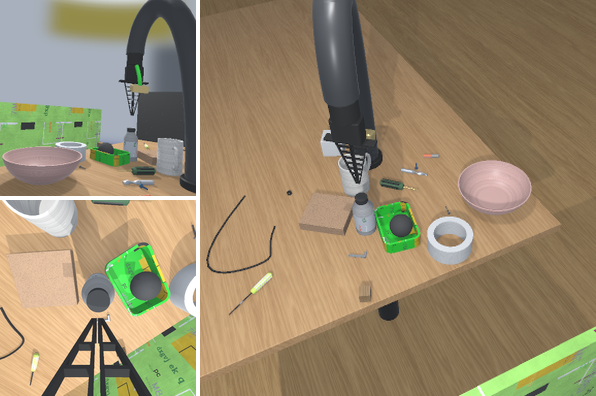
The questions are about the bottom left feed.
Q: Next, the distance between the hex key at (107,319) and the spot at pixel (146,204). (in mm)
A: 242 mm.
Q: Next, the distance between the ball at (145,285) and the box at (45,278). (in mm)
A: 188 mm.
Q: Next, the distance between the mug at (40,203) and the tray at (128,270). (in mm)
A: 205 mm.
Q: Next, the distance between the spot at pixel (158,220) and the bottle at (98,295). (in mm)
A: 198 mm.
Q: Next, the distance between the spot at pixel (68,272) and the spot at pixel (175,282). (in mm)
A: 221 mm.
